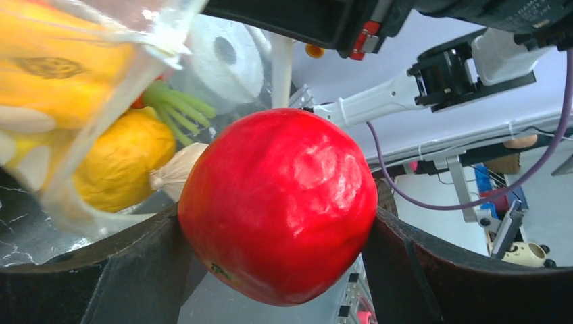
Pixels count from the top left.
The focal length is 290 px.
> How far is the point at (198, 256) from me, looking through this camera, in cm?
The camera is 10.5 centimetres from the point at (198, 256).
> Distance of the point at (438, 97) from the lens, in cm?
Around 42.1 centimetres.
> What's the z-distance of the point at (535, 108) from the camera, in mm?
The depth is 664 millimetres.
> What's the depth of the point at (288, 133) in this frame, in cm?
The camera is 9.9 centimetres from the point at (288, 133).
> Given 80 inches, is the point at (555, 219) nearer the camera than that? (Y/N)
N
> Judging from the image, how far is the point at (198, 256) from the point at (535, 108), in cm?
Straight line: 84.7 centimetres.
